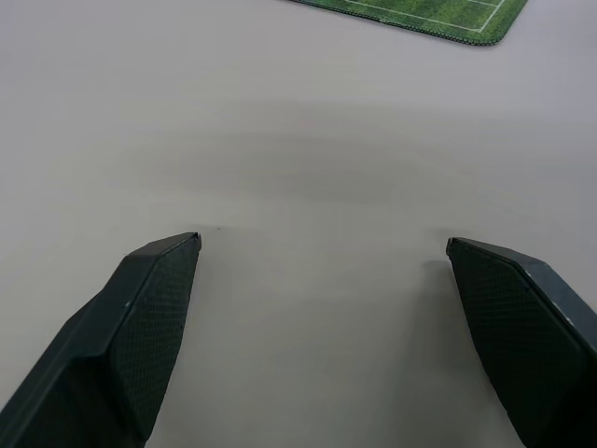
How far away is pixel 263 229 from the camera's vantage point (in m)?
0.116

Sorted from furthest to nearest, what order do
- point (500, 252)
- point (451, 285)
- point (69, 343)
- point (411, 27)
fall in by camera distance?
point (411, 27), point (451, 285), point (500, 252), point (69, 343)

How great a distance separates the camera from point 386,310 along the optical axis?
0.102m

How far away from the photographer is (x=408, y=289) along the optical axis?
105 millimetres

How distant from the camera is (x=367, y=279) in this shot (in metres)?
0.107

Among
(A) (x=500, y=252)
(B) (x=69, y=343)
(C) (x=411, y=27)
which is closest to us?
(B) (x=69, y=343)

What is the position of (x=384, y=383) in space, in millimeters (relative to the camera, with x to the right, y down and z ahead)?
(21, 39, 89)

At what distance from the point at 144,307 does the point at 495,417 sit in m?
0.080

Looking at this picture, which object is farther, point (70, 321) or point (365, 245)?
point (365, 245)

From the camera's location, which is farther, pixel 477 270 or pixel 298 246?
pixel 298 246

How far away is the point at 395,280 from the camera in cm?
10.4

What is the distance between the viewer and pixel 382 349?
0.310 ft

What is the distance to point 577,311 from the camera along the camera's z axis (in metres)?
0.060

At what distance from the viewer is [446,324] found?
0.324ft

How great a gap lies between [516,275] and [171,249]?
2.74 inches

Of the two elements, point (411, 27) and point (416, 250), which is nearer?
point (416, 250)

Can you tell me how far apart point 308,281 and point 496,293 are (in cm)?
4.9

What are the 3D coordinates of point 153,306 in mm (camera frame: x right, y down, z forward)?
(-27, 15, 69)

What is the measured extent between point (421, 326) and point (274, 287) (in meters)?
0.041

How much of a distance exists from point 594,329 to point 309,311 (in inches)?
2.44

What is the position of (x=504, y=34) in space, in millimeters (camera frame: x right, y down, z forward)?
(109, -101, 191)

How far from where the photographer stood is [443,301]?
0.103 meters

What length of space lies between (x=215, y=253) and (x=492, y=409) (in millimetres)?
82
